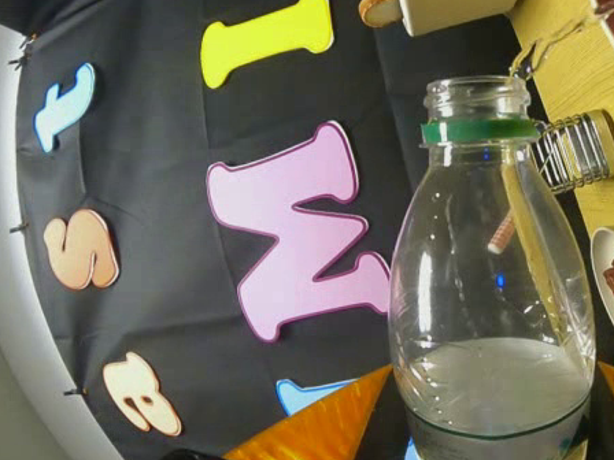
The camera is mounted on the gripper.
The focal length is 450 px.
Measured from the camera, the spot at pixel (x=411, y=154) sits behind the spot at pixel (x=574, y=197) by 10.7 cm.
From the spot at pixel (x=363, y=314) to the spot at pixel (x=259, y=359) it is 23.5 cm.
From the viewpoint of this photo, the spot at pixel (x=263, y=247) is 78.9 cm away.
Seen from the camera, the spot at pixel (x=429, y=342) lies at a depth of 10.8 cm.
The straight-line distance between the spot at pixel (x=429, y=342) and the spot at pixel (x=263, y=247) is 68.9 cm.
When the spot at pixel (x=363, y=314) and the spot at pixel (x=206, y=273) are compared by camera distance, the farther is the spot at pixel (x=206, y=273).
The spot at pixel (x=574, y=197) lies at a distance from the spot at pixel (x=206, y=273) of about 66.2 cm.
Looking through the camera, the spot at pixel (x=259, y=359) is about 80.4 cm away.
